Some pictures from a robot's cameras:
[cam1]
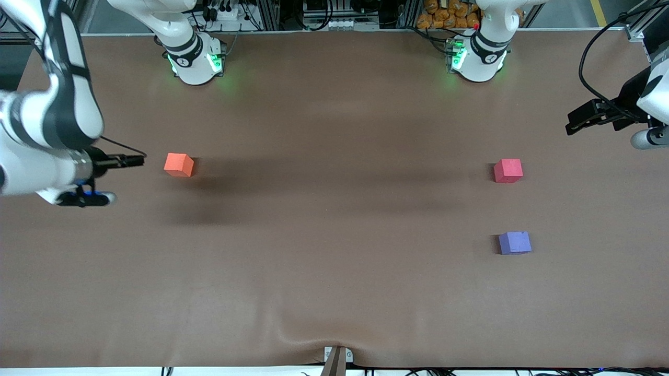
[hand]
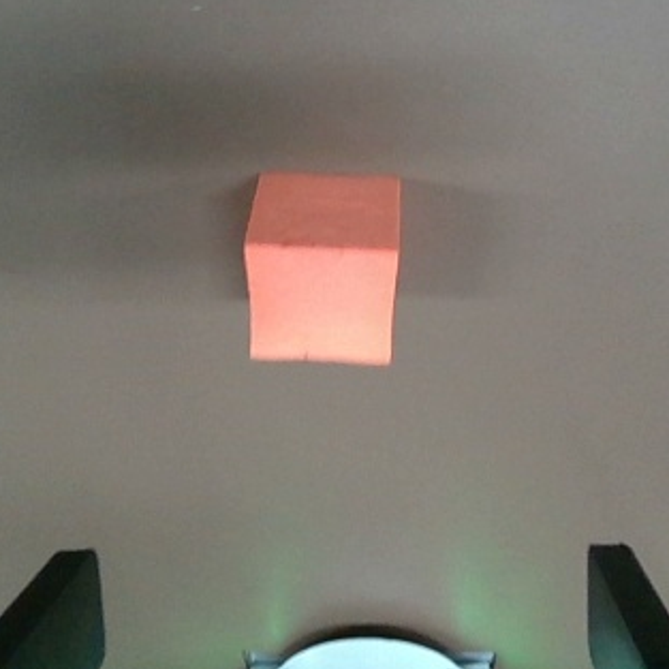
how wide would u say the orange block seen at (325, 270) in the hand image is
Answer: Around 6.1 centimeters
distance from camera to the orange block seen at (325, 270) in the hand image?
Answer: Around 33.1 centimeters
